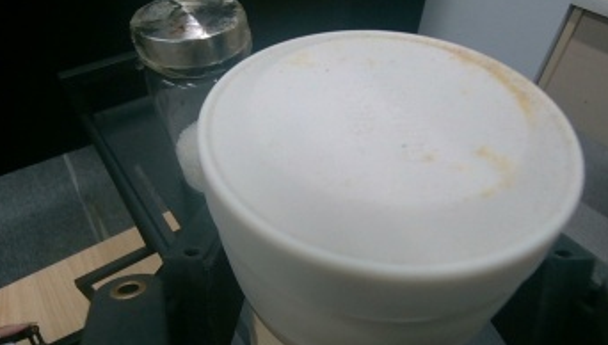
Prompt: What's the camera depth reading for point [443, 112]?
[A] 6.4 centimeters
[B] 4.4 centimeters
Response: A

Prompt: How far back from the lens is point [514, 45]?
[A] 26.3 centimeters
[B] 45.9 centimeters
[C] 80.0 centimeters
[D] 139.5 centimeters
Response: D

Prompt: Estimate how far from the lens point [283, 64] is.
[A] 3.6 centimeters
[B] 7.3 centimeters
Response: B

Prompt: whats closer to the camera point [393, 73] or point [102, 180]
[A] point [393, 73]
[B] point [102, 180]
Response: A

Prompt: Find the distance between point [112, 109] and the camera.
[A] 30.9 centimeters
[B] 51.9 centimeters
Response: A

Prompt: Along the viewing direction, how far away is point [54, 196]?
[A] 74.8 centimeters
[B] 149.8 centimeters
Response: B

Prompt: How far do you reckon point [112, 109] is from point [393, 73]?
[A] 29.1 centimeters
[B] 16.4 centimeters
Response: A

